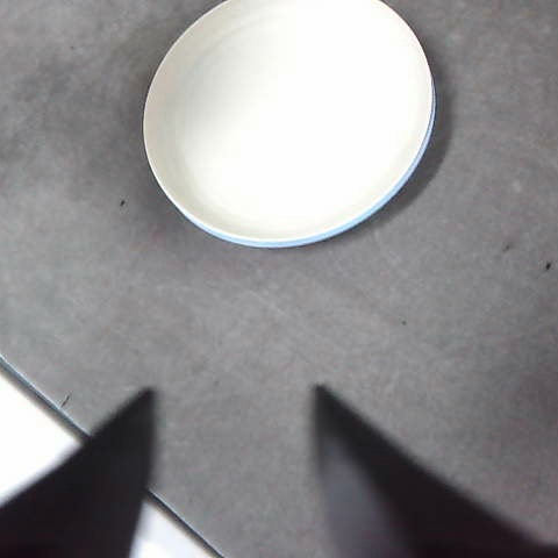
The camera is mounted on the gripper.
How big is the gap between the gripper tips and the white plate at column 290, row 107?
31.9 centimetres
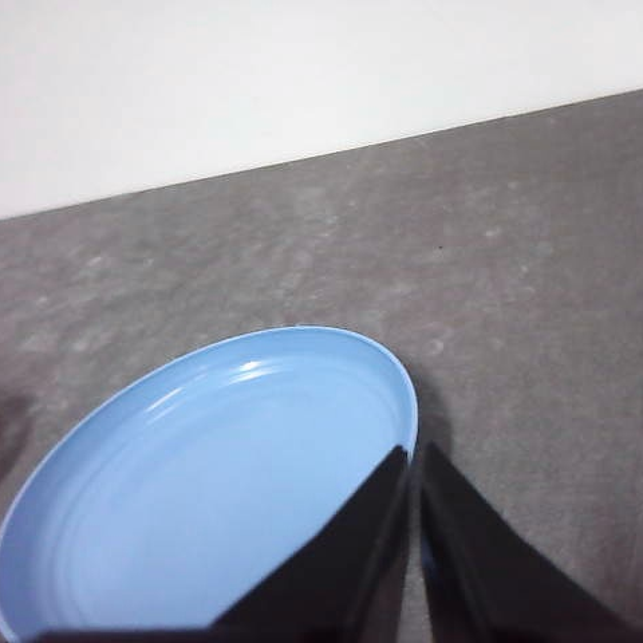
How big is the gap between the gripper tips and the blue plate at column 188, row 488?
22.0 centimetres
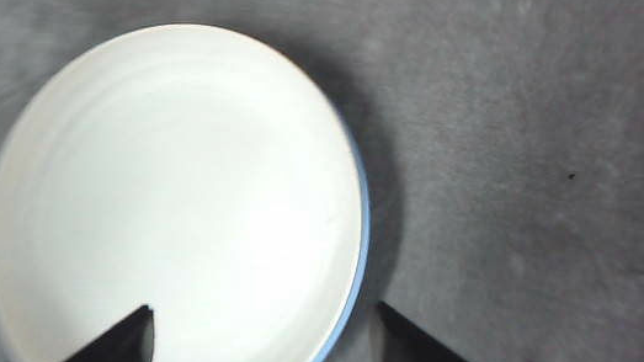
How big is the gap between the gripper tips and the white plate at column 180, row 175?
19.0 centimetres
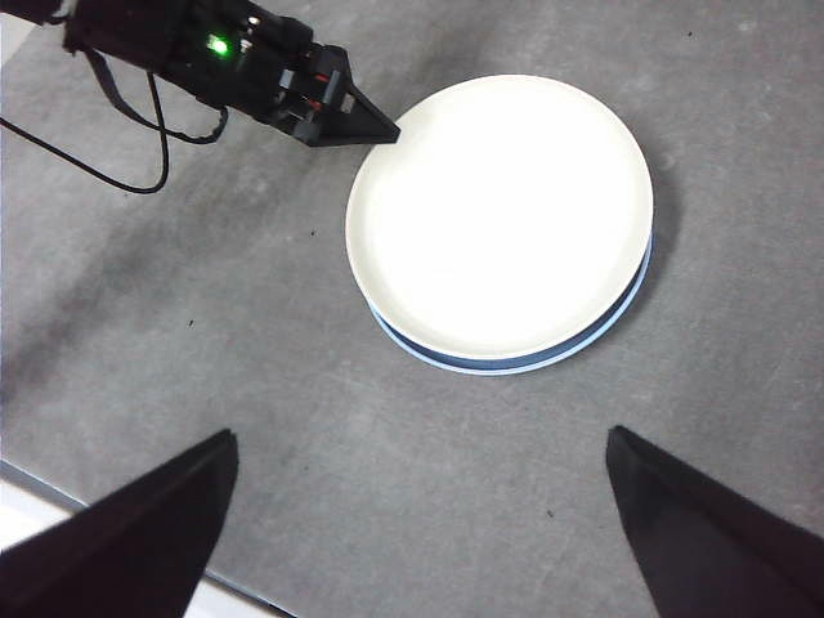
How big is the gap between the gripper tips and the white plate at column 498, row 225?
30.2 centimetres
